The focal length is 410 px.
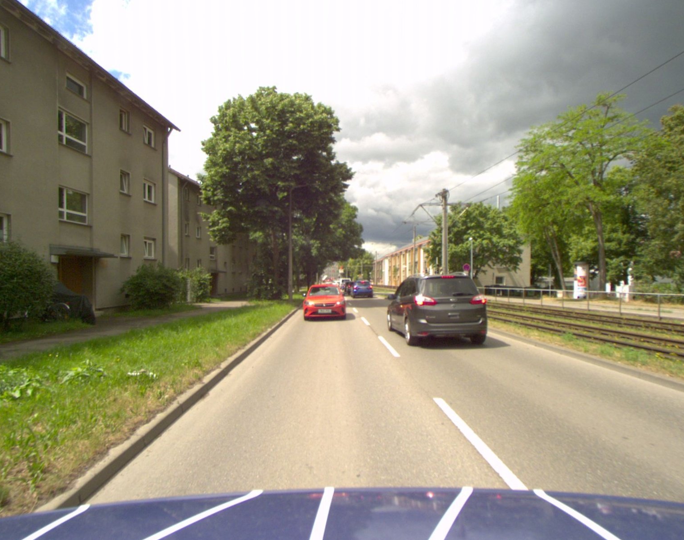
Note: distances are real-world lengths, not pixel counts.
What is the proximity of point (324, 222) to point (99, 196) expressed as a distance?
50.8 ft

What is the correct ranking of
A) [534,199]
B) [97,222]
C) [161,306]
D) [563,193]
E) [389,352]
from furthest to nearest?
[534,199] > [563,193] > [161,306] > [97,222] > [389,352]

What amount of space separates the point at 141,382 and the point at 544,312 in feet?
68.1

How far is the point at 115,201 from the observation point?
16898 mm

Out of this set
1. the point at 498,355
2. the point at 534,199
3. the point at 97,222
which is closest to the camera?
the point at 498,355

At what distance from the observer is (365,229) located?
43.7m

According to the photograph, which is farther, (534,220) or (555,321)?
(534,220)

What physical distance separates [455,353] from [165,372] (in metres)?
6.02

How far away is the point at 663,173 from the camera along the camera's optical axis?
27938mm

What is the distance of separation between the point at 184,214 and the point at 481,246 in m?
35.0

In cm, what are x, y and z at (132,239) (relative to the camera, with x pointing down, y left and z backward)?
(-135, 942, -1809)

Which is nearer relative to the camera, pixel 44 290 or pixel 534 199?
pixel 44 290

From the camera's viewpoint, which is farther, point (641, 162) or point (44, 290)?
point (641, 162)

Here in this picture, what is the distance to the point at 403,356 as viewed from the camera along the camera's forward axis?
885cm

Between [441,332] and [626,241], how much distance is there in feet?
132

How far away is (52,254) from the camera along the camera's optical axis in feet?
43.4

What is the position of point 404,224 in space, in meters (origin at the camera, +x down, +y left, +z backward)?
(-3.25, -4.48, -29.77)

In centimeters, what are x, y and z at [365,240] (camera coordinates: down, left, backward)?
(-339, -276, -4898)

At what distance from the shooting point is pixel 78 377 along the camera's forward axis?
574 cm

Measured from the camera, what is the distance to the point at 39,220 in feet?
42.5

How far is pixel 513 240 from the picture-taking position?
165 feet

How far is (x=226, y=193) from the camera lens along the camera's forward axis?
24026mm

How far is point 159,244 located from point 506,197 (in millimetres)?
25914
